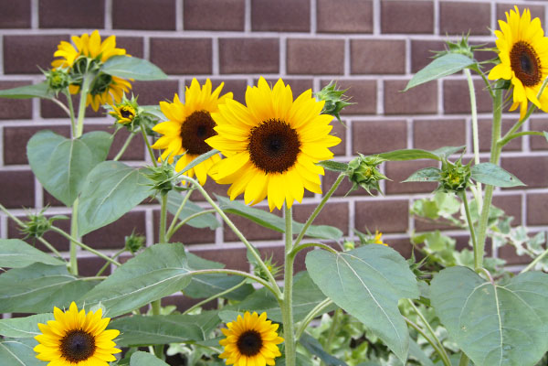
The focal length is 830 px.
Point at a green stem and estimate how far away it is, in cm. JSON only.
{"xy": [470, 228], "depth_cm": 93.5}
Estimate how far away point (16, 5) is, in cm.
129.6
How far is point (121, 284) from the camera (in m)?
0.868
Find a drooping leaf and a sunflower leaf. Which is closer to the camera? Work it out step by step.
Drooping leaf: pixel (276, 220), depth ≈ 107.1 cm
Sunflower leaf: pixel (368, 288), depth ≈ 79.3 cm
Depths: 79.3 < 107.1
Answer: sunflower leaf
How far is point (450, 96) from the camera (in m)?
1.501
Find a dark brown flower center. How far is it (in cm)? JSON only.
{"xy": [273, 146], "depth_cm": 84.2}
